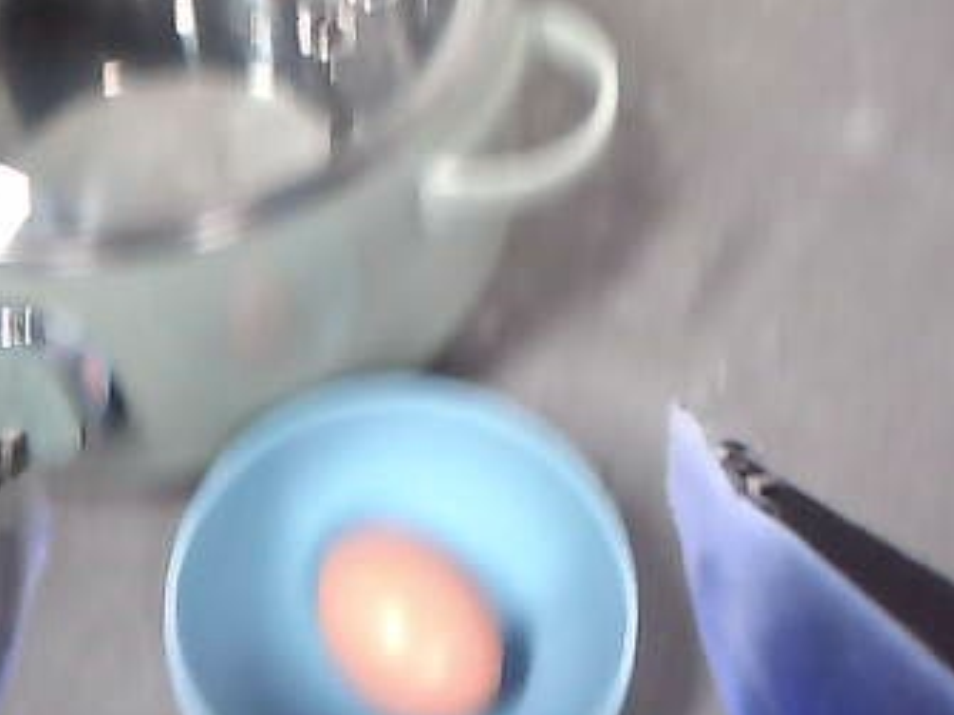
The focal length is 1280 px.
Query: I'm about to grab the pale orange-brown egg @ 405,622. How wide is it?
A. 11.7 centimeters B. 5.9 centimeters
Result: B
